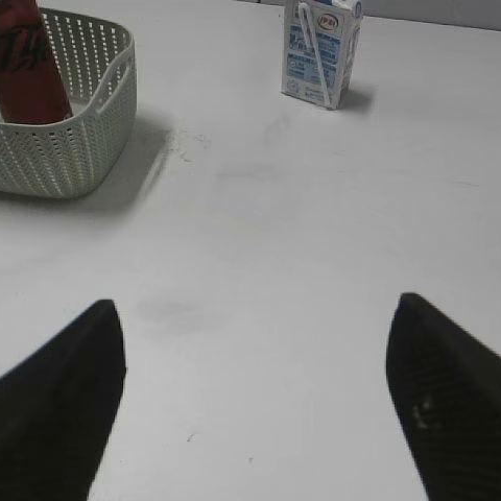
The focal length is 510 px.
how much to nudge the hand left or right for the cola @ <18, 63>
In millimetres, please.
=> left 172
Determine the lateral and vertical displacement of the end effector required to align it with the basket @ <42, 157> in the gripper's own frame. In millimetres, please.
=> left 157; down 35
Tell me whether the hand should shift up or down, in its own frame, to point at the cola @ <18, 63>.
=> up
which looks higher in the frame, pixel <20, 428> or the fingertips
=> the fingertips
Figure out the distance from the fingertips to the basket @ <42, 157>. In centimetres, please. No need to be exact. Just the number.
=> 32
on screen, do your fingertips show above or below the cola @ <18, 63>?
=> below
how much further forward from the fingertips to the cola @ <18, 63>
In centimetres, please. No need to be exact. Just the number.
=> 30
